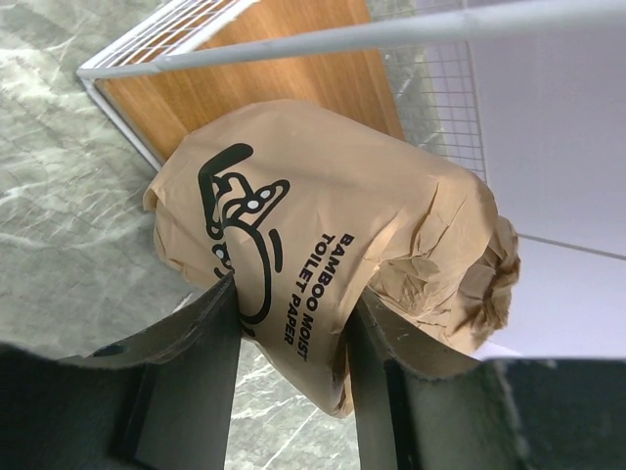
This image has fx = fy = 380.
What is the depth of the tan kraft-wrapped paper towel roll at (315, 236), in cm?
13.5
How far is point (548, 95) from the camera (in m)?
0.328
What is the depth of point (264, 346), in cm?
13.2
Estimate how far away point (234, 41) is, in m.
0.208
